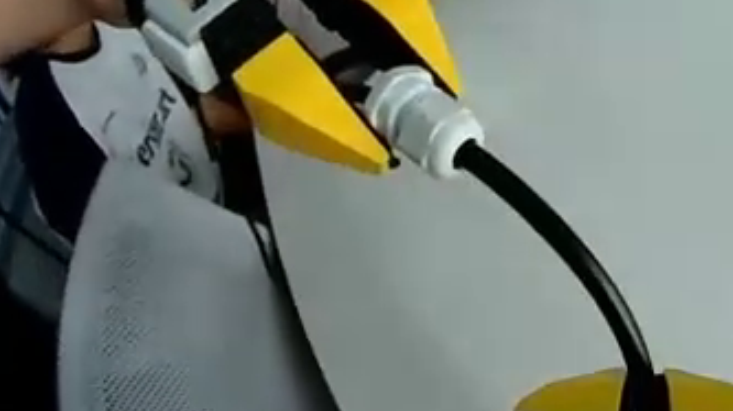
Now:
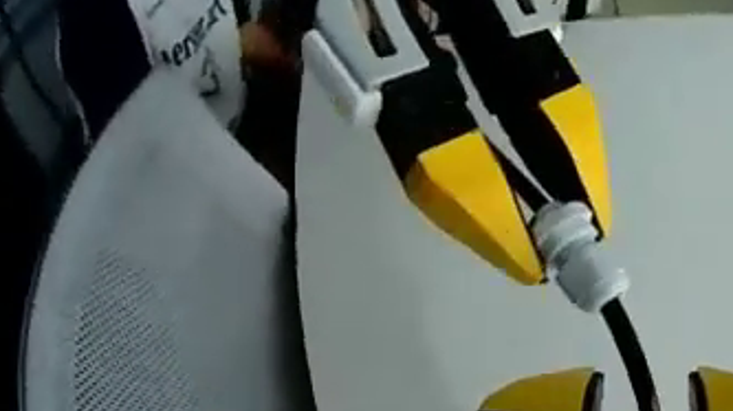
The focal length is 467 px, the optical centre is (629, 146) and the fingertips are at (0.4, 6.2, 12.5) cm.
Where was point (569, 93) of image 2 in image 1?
out of view
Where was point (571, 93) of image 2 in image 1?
out of view
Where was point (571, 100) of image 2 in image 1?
out of view
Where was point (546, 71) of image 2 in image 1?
out of view
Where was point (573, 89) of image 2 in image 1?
out of view
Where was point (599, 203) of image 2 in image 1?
[440, 64]
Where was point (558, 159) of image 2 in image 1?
[382, 35]
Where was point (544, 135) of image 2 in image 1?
[365, 18]
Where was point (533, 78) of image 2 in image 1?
out of view
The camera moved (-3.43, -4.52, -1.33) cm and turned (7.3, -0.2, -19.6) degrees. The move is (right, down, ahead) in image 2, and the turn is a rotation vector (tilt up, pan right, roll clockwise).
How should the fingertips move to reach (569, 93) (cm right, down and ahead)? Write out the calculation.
In image 1: out of view, so can't triangulate
Estimated depth ≈ 14.2 cm
Right of the camera = (x - centre x) * depth / focal length = (569 - 629) * 14.2 / 467 = -1.8 cm
Down from the camera = (y - centre y) * depth / focal length = (93 - 146) * 14.2 / 467 = -1.6 cm
From the fingertips = (right, down, depth) - fingertips = (-1.8, -1.6, 14.2) - (0.4, 6.2, 12.5) = (-2.2, -7.8, 1.7) cm
Between the fingers? no
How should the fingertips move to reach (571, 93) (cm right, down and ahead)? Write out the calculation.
In image 1: out of view, so can't triangulate
Estimated depth ≈ 14.3 cm
Right of the camera = (x - centre x) * depth / focal length = (571 - 629) * 14.3 / 467 = -1.8 cm
Down from the camera = (y - centre y) * depth / focal length = (93 - 146) * 14.3 / 467 = -1.6 cm
From the fingertips = (right, down, depth) - fingertips = (-1.8, -1.6, 14.3) - (0.4, 6.2, 12.5) = (-2.2, -7.8, 1.8) cm
Between the fingers? no
